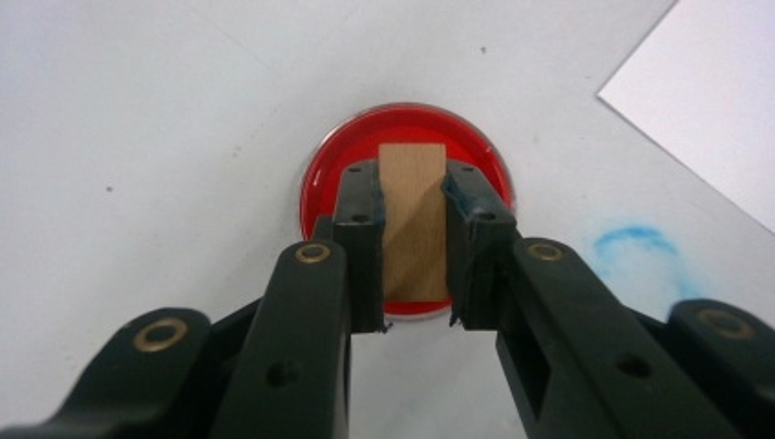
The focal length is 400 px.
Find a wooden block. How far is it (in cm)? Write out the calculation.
Pixel: (412, 161)
Edges: (411, 145), (413, 300)
Apparent span = √((413 - 411)² + (300 - 145)²) = 155 px
Real span ≈ 4.0 cm
Distance from the camera = focal length × real span / apparent span = 400 × 4.0 / 155 = 10.3 cm
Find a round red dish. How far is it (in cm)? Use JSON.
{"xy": [397, 123], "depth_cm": 14.7}
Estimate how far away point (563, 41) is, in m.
0.16
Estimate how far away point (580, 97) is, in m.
0.16
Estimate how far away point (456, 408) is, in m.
0.15
